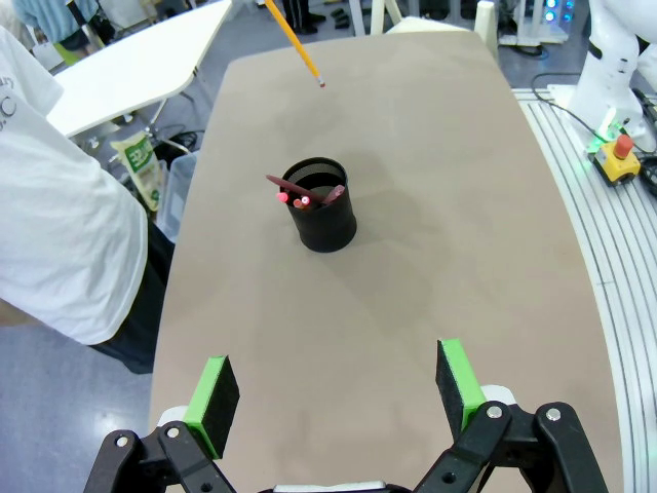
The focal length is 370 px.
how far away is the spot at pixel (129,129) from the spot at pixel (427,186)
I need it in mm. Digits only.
2759
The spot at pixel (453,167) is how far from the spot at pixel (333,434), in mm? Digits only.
412
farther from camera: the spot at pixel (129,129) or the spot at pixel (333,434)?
spot at pixel (129,129)
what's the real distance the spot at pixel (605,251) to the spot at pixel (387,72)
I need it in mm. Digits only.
549
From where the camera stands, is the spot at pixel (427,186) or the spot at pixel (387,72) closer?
spot at pixel (427,186)
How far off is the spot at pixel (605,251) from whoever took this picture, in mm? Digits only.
559
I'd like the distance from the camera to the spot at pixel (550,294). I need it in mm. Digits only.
418
